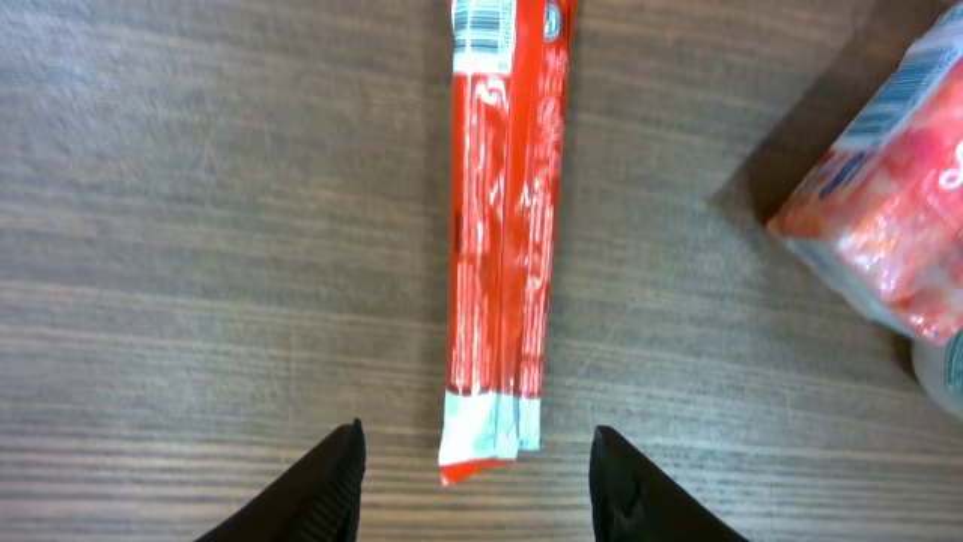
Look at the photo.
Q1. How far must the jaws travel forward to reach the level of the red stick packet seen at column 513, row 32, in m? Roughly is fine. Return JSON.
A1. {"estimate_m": 0.05}

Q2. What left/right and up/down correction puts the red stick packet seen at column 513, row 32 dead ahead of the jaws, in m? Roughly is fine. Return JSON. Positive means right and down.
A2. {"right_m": 0.01, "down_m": -0.07}

